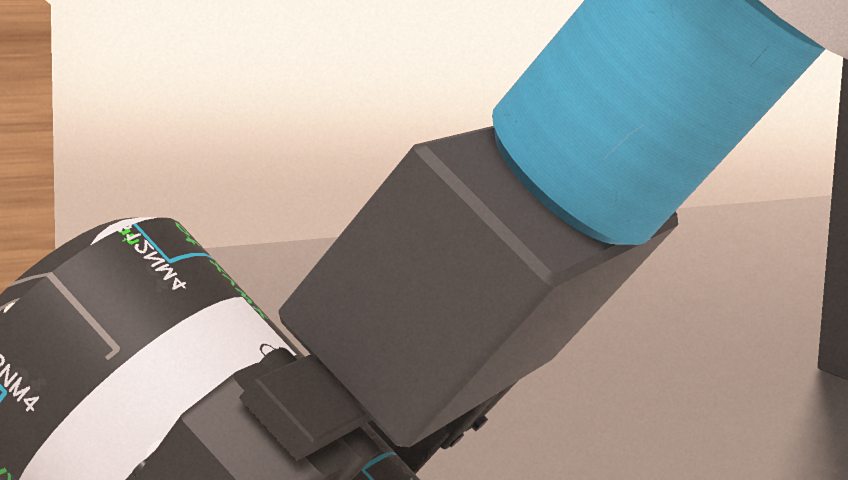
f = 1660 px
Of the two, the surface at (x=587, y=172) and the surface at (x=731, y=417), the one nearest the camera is the surface at (x=587, y=172).
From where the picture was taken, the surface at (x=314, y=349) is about 12.5 inches away.
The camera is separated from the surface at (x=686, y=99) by 11.9 inches.
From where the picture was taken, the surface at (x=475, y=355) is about 12.0 inches away.
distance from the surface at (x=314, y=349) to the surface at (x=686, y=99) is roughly 3.3 inches
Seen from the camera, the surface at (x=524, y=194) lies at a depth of 12.4 inches.
